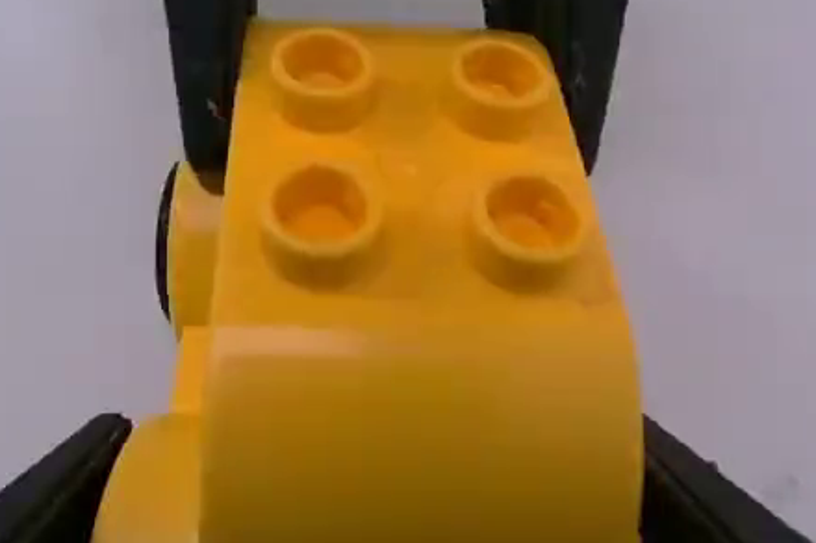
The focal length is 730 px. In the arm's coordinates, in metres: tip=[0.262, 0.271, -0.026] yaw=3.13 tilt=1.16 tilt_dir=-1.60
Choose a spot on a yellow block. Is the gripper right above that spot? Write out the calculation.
Yellow block: at (421, 449)
Going straight down, the gripper lands at: (369, 450)
Gap right in the picture ≈ 0.003 m
Gap up in the picture ≈ -0.015 m
Picture right, in the arm's axes = (cos(yaw), sin(yaw)) = (cos(3.13), sin(3.13)) = (-1.000, 0.012)
Picture up, in the arm's axes = (-sin(yaw), cos(yaw)) = (-0.012, -1.000)
Move = gap right × picture right + gap up × picture up = 0.003 × (-1.000, 0.012) + (-0.015) × (-0.012, -1.000) = (-0.003, 0.015) m
Target = tip + move = (0.262, 0.271) + (-0.003, 0.015) = (0.259, 0.286) m
Distance to move = √((-0.003)² + 0.015²) = 0.015 m
Lined up (within 0.02 m)? 0.015 < 0.02, so yes
